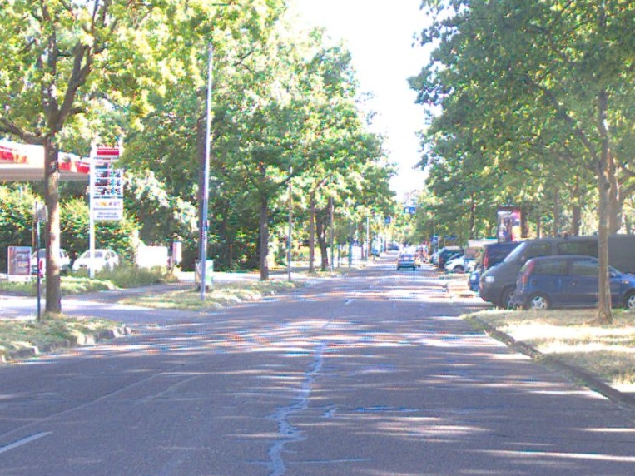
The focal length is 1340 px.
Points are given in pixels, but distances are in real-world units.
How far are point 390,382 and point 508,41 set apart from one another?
420 inches

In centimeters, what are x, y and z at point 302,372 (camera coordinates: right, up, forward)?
(-19, -170, 1784)

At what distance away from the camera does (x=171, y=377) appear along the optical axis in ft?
58.4

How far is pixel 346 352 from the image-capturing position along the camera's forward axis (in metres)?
21.1

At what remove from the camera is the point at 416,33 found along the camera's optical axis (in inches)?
1084

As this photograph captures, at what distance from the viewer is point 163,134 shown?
164 ft

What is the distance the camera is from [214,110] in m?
53.0

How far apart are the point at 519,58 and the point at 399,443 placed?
1598 centimetres

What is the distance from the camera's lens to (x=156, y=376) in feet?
59.6

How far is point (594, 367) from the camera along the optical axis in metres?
17.8

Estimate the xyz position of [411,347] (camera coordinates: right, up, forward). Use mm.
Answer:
(1595, -1773, 22704)

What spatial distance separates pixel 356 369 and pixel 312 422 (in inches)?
242

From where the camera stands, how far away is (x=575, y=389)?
15.6 meters

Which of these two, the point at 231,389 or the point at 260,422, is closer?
the point at 260,422

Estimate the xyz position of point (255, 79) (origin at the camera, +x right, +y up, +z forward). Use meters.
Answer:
(-2.21, 5.38, 48.03)

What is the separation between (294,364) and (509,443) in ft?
27.7

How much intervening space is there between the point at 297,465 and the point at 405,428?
2340 millimetres

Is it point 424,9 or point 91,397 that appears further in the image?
point 424,9

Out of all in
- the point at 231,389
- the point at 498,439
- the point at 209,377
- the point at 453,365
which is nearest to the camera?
the point at 498,439

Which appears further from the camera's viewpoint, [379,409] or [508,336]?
[508,336]

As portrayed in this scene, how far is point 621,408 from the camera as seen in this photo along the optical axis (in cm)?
1372

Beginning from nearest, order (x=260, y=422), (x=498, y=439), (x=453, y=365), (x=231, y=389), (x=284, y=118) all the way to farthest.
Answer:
(x=498, y=439), (x=260, y=422), (x=231, y=389), (x=453, y=365), (x=284, y=118)

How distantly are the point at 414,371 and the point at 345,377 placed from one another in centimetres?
124
